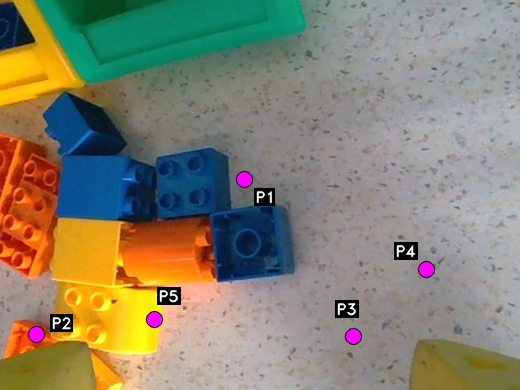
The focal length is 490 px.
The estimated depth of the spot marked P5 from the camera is 245 millimetres.
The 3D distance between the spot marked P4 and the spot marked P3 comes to 43 millimetres.
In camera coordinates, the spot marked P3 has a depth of 217 millimetres.
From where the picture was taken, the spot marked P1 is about 245 millimetres away.
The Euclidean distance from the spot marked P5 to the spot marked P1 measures 84 millimetres.
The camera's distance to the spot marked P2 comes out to 261 millimetres.
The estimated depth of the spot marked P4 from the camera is 211 millimetres.
